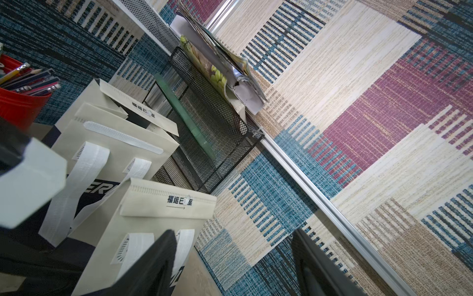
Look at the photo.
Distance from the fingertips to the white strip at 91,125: 18.6 cm.
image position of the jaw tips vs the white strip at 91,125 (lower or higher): Lower.
